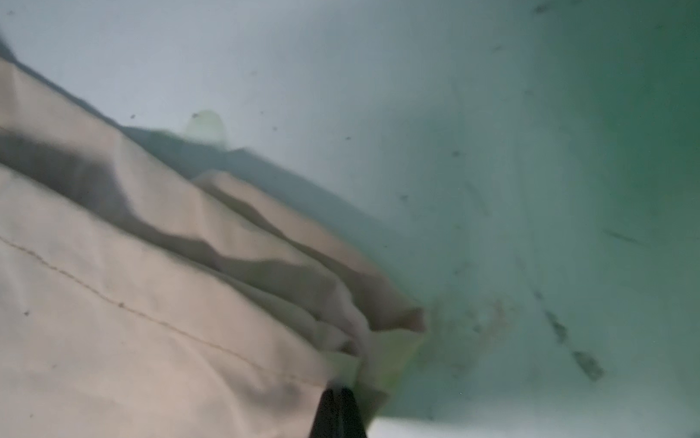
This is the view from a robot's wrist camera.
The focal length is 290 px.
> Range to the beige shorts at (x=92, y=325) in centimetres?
around 10.0 cm
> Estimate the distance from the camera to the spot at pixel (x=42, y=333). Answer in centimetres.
around 10.4 cm
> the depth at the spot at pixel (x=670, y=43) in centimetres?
around 7.5 cm
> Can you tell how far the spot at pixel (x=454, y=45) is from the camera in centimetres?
around 8.3 cm
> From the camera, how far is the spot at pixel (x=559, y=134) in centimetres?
around 8.0 cm
